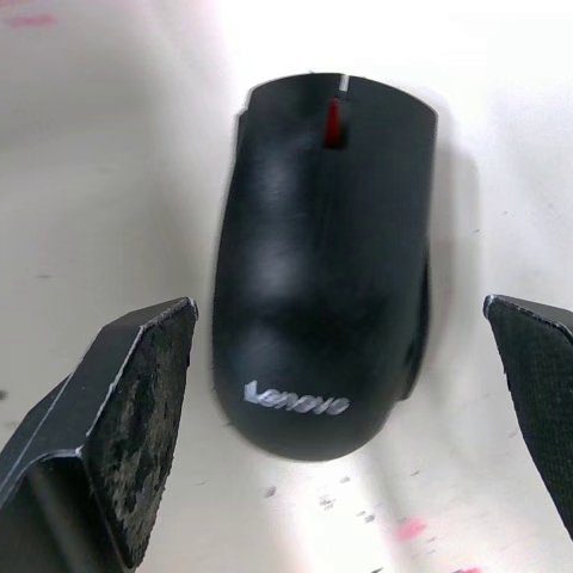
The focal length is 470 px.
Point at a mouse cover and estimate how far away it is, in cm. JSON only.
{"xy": [322, 257], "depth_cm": 11.9}
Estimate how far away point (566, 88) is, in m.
0.158
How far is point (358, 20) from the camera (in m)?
0.159
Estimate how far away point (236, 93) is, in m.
0.154
